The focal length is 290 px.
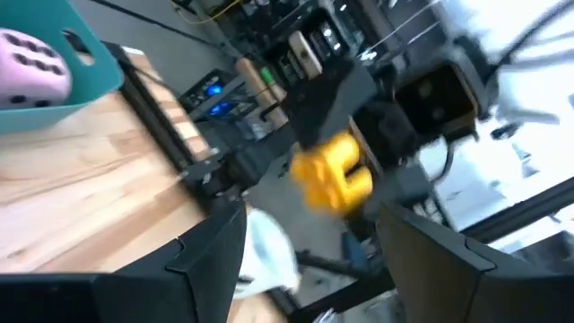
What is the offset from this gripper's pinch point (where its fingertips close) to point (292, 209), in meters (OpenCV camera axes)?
(0.038, 0.529, 3.422)

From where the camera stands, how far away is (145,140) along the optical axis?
59.0 centimetres

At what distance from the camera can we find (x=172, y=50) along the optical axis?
306.1 centimetres

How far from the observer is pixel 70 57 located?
42.2 cm

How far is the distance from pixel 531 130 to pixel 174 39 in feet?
14.98

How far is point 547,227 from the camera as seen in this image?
13.005 ft

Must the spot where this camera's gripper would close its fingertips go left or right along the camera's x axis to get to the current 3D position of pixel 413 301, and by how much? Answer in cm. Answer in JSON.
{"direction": "right", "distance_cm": 2.5}

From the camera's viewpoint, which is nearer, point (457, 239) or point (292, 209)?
point (457, 239)

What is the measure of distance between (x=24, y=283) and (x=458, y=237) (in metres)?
0.08

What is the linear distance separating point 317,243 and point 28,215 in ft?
11.35

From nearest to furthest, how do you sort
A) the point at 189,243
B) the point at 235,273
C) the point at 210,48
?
1. the point at 189,243
2. the point at 235,273
3. the point at 210,48

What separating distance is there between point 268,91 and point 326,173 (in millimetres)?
1775

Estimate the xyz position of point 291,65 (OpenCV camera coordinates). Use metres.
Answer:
(0.002, -0.072, 0.210)

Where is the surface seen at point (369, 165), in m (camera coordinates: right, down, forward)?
(0.057, 0.001, 0.205)

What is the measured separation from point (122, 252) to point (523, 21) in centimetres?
390.4

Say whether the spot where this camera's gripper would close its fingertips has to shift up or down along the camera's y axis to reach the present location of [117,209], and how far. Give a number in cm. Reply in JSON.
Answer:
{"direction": "down", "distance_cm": 5.0}

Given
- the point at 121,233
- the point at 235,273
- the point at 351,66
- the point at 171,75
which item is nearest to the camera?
the point at 235,273

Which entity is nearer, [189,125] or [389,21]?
[189,125]

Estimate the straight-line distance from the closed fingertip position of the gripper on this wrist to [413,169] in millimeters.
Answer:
108

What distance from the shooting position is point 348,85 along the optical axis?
0.17m

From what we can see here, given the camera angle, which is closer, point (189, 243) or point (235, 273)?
point (189, 243)

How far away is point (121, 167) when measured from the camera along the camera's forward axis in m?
0.49

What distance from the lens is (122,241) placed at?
1.375 feet

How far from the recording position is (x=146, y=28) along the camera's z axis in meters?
2.83

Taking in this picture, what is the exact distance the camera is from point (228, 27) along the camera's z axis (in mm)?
4389

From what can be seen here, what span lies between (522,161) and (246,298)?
16.088 feet

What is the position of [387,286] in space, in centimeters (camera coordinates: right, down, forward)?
(20.2, 25.0, 59.1)
